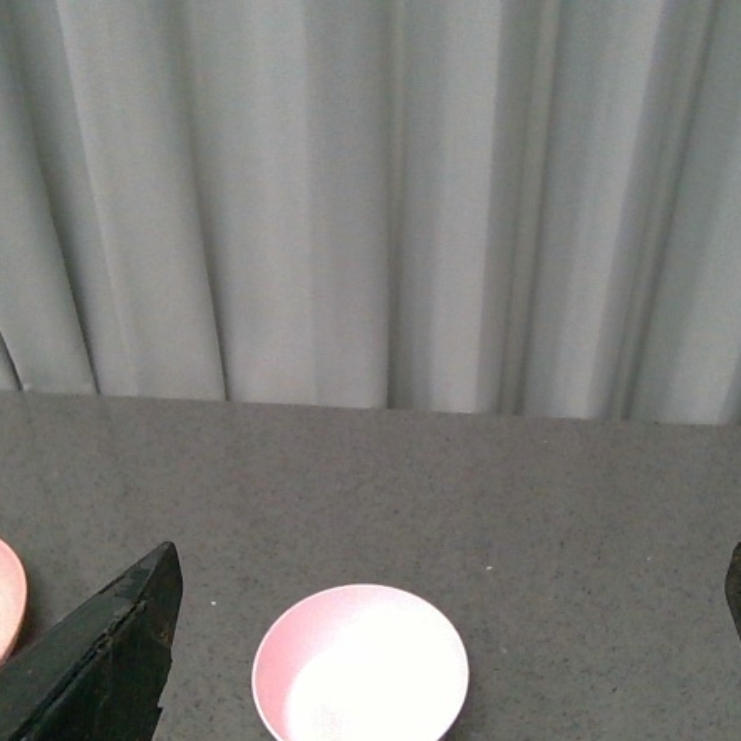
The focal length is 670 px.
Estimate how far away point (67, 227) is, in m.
0.65
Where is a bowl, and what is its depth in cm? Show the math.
Location: (361, 669)
Edges: (268, 630), (443, 735)
Apparent span = √((443 − 268)² + (735 − 630)²) = 204 px
Physical span ≈ 11.9 cm
Distance = focal length × physical span ÷ apparent span = 670 × 11.9 ÷ 204 = 39.1 cm
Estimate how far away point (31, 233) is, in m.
0.63
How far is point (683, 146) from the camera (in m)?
0.61
